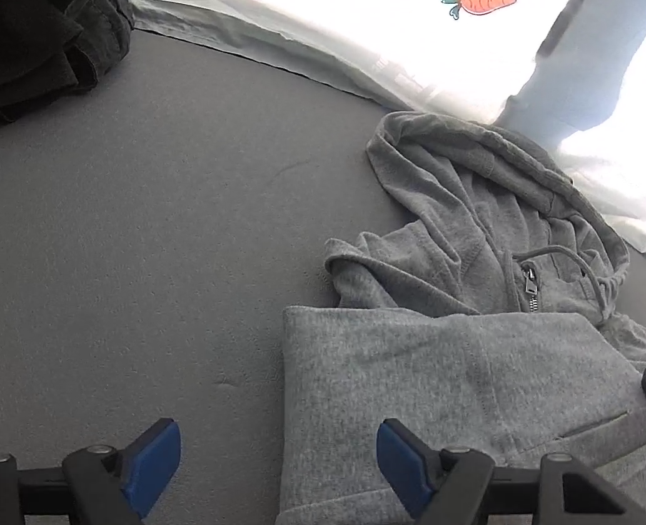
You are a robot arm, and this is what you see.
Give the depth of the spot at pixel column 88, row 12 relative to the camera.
12.0 inches
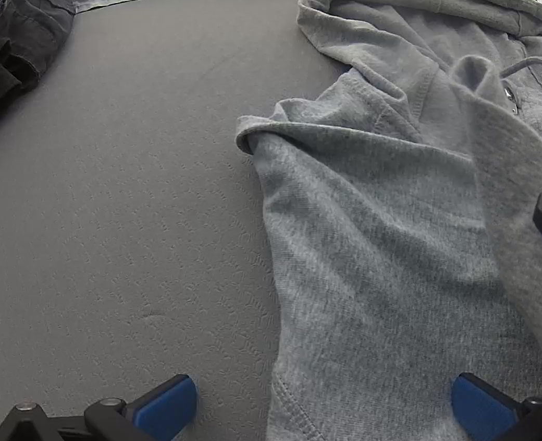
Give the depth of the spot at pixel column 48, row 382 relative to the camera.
6.0 inches
